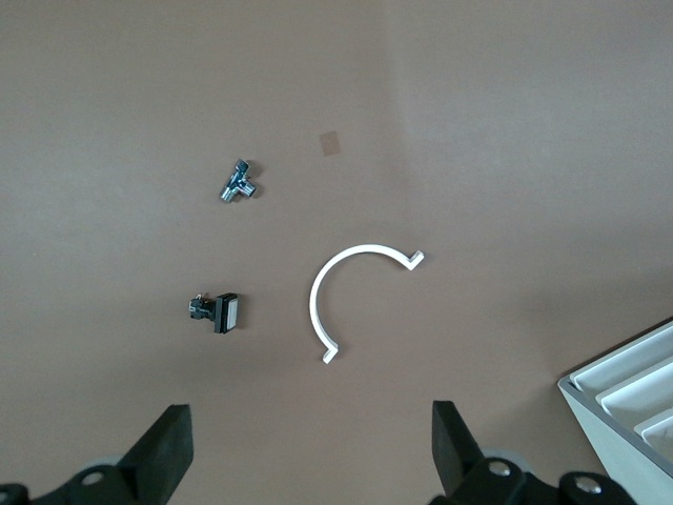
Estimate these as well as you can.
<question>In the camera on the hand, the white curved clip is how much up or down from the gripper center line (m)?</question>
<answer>Offset is 0.022 meters up.</answer>
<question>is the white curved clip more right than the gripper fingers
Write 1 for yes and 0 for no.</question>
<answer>1</answer>
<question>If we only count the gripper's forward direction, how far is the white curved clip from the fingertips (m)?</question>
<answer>That'd be 0.380 meters.</answer>
